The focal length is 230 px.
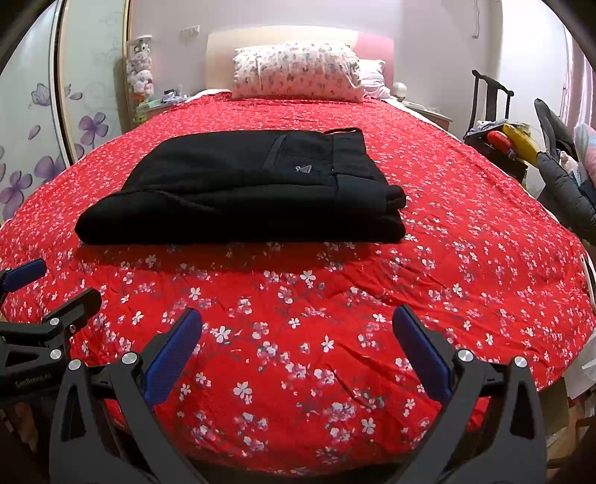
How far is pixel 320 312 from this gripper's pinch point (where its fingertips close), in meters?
0.03

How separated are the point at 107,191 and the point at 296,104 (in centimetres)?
87.3

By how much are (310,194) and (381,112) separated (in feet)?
3.24

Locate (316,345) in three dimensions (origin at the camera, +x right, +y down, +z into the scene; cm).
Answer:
(1.1, 6.2, 13.7)

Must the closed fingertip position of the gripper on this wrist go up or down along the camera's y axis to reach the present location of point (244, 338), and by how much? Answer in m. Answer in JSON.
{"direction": "down", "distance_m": 0.023}

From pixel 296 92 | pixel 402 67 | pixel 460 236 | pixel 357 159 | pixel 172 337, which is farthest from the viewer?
pixel 402 67

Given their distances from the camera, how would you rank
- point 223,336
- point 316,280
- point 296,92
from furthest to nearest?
1. point 296,92
2. point 316,280
3. point 223,336

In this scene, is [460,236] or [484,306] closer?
[484,306]

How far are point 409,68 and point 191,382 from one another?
2313mm

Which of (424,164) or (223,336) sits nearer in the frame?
(223,336)

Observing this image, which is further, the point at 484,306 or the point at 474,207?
the point at 474,207

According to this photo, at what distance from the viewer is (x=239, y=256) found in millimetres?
194

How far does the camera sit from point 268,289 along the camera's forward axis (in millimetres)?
169

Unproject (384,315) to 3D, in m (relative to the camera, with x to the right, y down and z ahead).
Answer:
(0.062, 0.050, 0.154)

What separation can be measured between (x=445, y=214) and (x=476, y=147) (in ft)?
5.12

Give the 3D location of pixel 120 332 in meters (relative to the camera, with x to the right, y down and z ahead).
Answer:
(-0.133, 0.065, 0.128)

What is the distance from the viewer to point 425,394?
0.350 feet

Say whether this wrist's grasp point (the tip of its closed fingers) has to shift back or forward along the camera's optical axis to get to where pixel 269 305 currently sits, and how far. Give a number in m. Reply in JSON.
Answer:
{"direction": "forward", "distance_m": 0.030}

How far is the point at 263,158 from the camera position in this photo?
0.27 metres

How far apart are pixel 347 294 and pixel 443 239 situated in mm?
142

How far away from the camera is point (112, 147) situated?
0.51m

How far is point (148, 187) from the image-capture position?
7.67 inches

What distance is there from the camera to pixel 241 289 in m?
0.17

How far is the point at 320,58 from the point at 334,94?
222 millimetres

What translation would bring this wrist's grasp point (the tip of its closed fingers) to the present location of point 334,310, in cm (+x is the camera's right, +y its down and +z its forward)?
(2.4, 0.9, 2.9)

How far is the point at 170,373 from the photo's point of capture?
7.4 cm

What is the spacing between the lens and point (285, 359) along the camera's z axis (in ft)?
0.42
